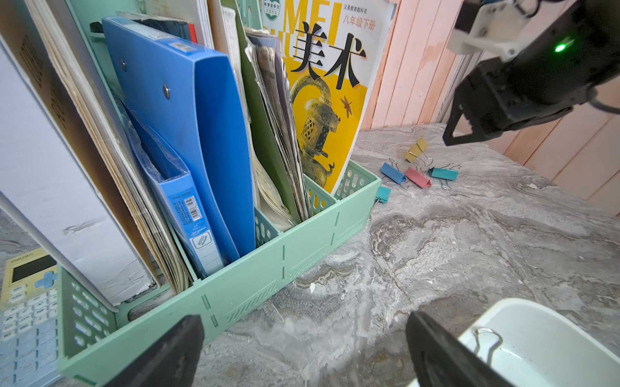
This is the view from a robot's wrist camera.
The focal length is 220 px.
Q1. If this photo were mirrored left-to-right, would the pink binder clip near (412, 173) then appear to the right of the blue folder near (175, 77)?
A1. no

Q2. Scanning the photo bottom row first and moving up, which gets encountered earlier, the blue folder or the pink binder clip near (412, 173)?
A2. the pink binder clip

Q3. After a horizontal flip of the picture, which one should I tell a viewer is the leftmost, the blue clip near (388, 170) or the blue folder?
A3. the blue clip

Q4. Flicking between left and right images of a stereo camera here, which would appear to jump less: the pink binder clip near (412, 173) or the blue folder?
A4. the pink binder clip

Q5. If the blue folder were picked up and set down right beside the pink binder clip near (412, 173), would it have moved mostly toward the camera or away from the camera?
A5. away from the camera

